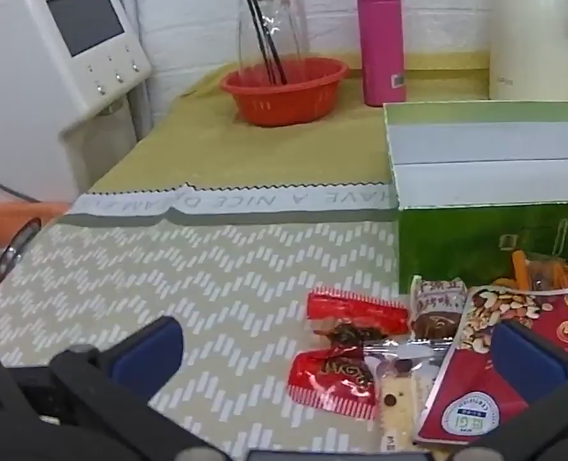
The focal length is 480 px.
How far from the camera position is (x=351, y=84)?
74.9 centimetres

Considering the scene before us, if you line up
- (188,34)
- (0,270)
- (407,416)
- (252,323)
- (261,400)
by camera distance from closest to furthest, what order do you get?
(407,416) < (261,400) < (252,323) < (0,270) < (188,34)

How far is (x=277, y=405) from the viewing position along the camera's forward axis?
0.26 m

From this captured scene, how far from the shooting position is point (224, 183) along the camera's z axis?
0.51 m

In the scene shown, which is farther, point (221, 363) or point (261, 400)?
point (221, 363)

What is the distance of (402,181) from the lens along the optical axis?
0.46m

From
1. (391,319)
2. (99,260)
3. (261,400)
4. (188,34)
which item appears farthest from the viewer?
(188,34)

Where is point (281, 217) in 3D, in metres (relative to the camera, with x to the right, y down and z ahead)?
(-0.003, -0.012, 0.431)

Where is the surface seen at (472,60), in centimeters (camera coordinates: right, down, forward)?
(29.5, -26.9, 67.5)

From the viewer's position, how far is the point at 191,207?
1.533 ft

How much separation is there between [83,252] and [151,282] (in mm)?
101

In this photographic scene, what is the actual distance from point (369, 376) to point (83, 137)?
23.69 inches

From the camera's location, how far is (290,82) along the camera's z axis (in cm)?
65.2

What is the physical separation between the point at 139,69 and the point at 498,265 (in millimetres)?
658

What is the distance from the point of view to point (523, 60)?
567 mm

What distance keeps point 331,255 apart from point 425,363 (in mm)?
148

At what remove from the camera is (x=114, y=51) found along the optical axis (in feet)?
2.26

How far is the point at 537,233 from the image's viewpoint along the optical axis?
27.8cm

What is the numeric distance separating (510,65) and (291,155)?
34.3 cm

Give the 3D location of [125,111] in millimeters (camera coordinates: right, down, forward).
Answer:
(-289, -210, 804)

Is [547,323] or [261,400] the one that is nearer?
[547,323]

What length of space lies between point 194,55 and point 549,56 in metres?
0.57

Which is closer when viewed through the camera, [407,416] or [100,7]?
[407,416]
